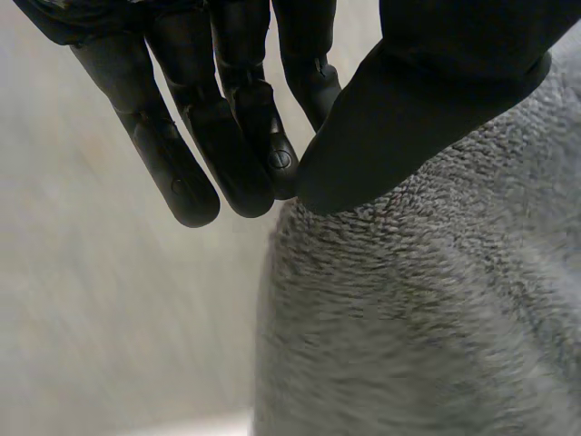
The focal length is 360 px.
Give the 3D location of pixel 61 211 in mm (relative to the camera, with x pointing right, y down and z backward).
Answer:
(-314, -13, -483)

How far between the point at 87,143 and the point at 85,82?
8.5 centimetres

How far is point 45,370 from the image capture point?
0.476 meters

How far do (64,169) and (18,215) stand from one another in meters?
0.082

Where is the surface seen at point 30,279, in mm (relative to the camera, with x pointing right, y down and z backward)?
(-346, 77, -468)

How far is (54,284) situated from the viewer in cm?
48.0

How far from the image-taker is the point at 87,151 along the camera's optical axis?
496mm

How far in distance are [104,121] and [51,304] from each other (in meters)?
0.264

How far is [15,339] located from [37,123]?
0.286 meters

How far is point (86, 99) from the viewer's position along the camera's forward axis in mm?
495

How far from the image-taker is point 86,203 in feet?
1.628

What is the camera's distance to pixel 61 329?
484 mm

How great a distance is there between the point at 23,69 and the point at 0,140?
0.098 m

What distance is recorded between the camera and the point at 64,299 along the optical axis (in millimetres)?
485

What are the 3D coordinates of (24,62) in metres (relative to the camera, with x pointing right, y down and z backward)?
(-0.351, -0.208, -0.464)

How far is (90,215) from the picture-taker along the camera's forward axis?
0.498 m

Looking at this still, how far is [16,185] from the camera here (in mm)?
461

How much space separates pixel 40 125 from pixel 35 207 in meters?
0.110
